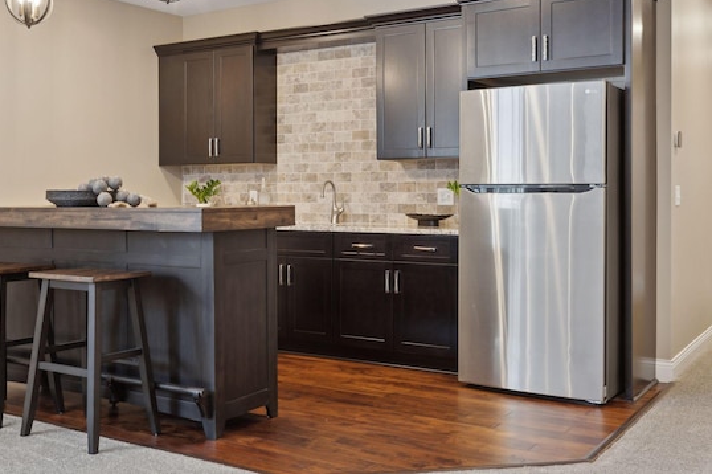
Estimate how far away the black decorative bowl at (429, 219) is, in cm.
551.6
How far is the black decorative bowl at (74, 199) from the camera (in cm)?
412.1
